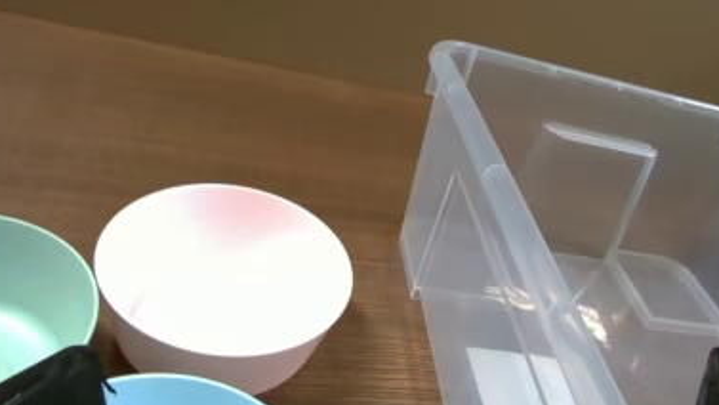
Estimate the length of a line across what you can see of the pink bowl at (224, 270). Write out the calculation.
Physical span ≈ 11.3 cm
Edges: (96, 259), (343, 309)
Apparent span = √((343 - 96)² + (309 - 259)²) = 252 px
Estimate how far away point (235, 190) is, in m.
0.339
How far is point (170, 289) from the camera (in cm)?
32.5
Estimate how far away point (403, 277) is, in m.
0.396
